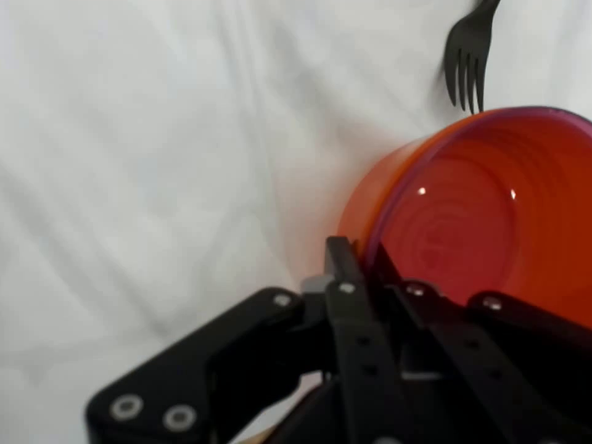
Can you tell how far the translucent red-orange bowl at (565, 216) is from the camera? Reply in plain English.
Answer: The depth is 20cm.
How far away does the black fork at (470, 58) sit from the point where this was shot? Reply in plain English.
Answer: I'd estimate 23cm.
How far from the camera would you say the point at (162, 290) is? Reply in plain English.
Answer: It's 19cm away.
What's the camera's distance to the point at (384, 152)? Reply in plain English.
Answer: Roughly 22cm from the viewpoint.
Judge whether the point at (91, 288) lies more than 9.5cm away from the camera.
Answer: yes
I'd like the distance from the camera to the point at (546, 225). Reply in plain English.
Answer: I'd estimate 21cm.
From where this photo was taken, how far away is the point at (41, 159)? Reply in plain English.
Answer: The point at (41, 159) sits about 17cm away.
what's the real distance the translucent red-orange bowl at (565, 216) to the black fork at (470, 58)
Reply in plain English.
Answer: 9cm or so.
